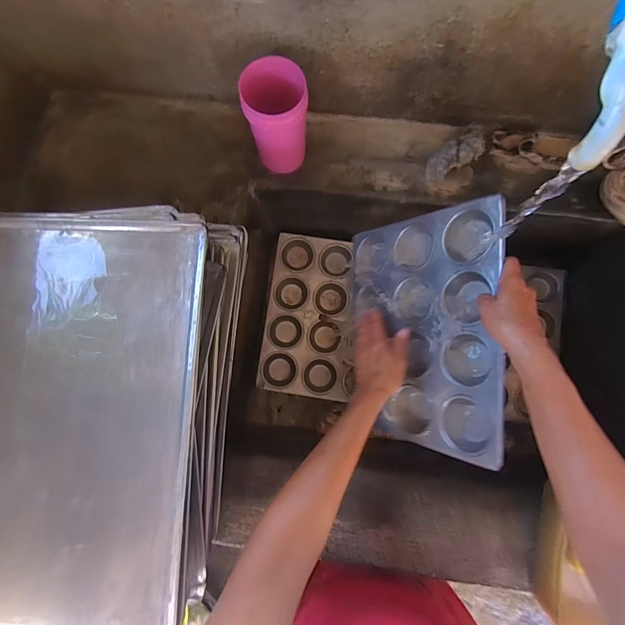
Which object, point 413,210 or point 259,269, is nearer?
point 413,210

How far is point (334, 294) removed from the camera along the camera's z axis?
28.65 inches

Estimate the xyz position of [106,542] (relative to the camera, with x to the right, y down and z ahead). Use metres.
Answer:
(-0.213, 0.237, 0.346)

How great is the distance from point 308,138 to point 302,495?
0.531 metres

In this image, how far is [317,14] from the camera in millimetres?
412

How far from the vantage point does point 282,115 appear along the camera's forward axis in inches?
17.28

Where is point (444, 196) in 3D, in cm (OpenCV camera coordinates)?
(21.9, -19.2, 55.3)

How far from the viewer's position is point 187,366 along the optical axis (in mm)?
372

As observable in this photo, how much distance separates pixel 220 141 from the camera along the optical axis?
22.68 inches

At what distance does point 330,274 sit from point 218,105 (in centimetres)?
37.5

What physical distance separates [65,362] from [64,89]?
0.494m

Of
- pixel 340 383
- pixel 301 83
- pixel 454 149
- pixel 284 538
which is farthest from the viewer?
pixel 340 383

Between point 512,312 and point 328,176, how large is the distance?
35.7 cm

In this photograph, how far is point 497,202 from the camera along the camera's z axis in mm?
410

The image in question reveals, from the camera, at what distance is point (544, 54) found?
423 millimetres

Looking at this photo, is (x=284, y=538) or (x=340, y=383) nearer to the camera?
(x=284, y=538)

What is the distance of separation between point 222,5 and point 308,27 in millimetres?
108

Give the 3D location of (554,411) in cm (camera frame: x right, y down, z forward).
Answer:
(23.9, 9.8, 32.9)

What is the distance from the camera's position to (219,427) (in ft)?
1.554

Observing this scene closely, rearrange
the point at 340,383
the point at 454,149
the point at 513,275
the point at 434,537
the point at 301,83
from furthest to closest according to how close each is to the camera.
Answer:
the point at 340,383 → the point at 454,149 → the point at 434,537 → the point at 301,83 → the point at 513,275

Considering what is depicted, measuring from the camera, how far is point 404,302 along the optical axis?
1.732 ft

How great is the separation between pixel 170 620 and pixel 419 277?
0.501 meters

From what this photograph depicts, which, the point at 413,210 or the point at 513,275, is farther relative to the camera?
the point at 413,210
